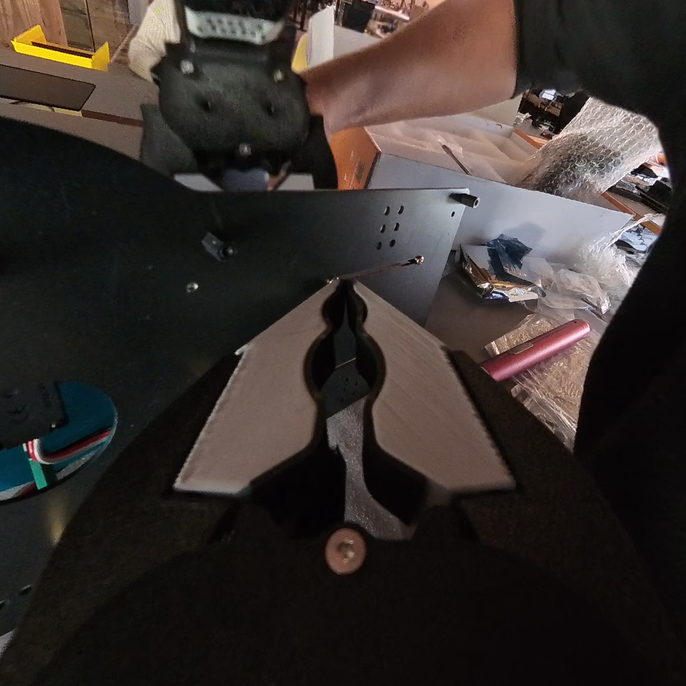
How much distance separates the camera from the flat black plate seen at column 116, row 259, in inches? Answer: about 3.5 inches
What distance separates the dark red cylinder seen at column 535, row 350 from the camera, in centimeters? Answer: about 29.3 centimeters
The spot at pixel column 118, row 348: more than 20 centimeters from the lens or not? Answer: no
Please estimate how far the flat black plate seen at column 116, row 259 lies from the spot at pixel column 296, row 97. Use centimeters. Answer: about 14.4 centimeters
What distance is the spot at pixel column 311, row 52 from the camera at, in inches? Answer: about 22.5 inches
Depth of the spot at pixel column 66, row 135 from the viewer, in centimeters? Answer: about 7.0 centimeters
